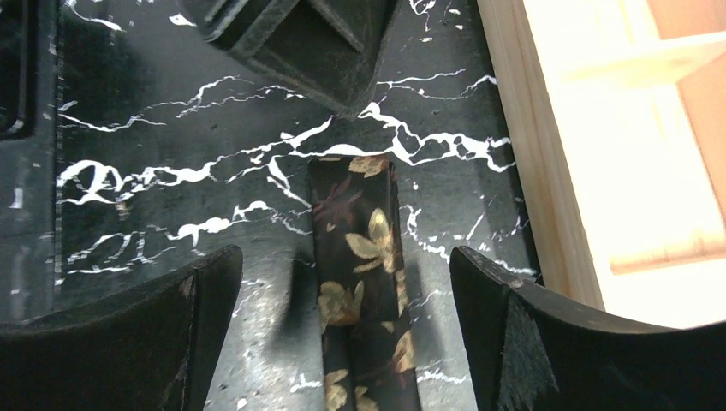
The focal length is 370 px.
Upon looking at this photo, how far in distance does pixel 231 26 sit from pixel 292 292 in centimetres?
15.1

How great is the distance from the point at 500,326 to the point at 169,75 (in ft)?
0.78

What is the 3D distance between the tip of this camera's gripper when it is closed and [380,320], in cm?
3.8

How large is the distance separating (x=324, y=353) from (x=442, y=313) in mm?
67

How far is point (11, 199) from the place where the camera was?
217 millimetres

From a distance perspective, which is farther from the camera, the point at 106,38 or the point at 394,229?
the point at 106,38

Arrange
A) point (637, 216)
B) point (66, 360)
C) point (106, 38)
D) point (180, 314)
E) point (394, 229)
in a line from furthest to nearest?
1. point (106, 38)
2. point (637, 216)
3. point (394, 229)
4. point (180, 314)
5. point (66, 360)

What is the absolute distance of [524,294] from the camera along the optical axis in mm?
91

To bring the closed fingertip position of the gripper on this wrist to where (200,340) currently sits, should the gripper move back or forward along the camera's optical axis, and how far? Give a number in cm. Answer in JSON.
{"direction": "back", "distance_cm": 3.9}

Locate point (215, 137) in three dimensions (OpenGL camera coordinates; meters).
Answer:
(-0.090, 0.043, -0.223)

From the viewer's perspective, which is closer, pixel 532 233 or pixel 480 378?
pixel 480 378

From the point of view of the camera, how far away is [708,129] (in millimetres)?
213

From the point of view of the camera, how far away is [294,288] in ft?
0.68

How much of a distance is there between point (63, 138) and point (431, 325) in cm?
24.4

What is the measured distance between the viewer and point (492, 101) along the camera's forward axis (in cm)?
23.0

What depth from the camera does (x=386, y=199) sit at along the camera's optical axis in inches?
6.62

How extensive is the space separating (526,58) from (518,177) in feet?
0.22

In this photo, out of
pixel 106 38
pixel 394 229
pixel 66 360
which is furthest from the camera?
pixel 106 38

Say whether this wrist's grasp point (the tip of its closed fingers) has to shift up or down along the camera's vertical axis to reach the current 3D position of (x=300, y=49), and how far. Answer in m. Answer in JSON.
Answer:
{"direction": "up", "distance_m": 0.067}

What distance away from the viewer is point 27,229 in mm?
213

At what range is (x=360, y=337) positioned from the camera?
18.3cm

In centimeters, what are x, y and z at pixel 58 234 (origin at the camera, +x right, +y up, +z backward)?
(-17.5, -1.4, -21.1)

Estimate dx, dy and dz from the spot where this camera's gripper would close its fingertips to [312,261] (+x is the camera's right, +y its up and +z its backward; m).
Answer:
(-0.021, -0.012, -0.060)

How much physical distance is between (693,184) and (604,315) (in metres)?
0.20

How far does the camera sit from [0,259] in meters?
0.21

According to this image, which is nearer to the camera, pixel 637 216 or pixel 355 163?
pixel 355 163

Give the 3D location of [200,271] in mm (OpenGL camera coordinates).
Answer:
(-49, -19, -112)
